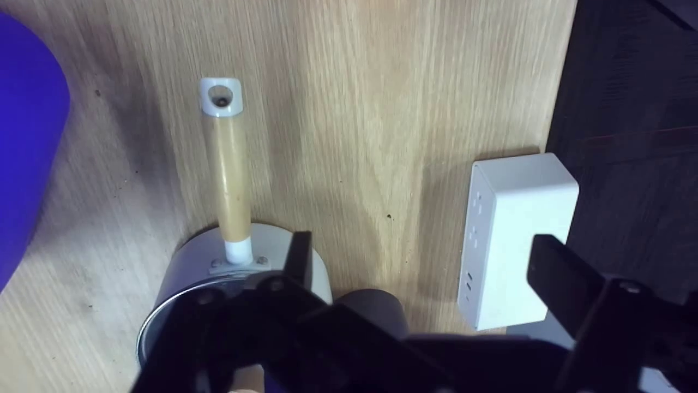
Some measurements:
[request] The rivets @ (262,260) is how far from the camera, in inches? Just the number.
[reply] 12.6
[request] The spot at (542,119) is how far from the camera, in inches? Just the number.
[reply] 14.9
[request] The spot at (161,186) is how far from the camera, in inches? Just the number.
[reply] 13.9
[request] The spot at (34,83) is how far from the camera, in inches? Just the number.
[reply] 9.9
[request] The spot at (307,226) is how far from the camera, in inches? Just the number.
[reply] 15.5
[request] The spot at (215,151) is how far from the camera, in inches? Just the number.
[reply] 9.8
